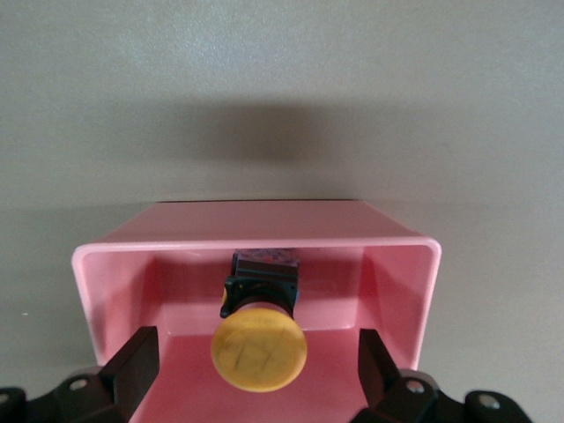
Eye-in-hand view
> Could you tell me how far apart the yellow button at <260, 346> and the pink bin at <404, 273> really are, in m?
0.078
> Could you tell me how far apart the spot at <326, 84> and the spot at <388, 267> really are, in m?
0.103
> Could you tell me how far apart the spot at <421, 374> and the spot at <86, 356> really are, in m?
0.215
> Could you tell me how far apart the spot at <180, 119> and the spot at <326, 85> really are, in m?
0.079
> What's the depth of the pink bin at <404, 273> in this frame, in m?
0.164
